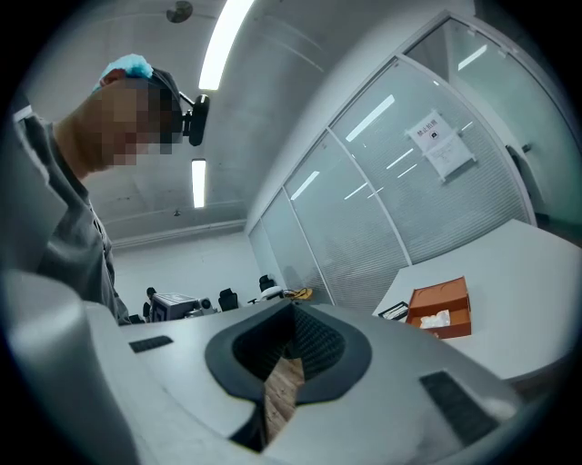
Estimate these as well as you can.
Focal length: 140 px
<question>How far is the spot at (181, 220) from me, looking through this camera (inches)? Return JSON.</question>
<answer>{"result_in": 120}</answer>
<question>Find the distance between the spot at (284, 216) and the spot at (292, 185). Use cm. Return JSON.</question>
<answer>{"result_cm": 53}</answer>
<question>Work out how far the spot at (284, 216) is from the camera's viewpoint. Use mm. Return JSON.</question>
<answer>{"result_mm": 2239}</answer>
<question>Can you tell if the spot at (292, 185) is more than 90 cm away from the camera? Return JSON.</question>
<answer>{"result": true}</answer>
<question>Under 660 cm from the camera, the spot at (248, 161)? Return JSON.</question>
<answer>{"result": true}</answer>
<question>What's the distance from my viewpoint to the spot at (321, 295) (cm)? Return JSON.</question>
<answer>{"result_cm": 185}</answer>
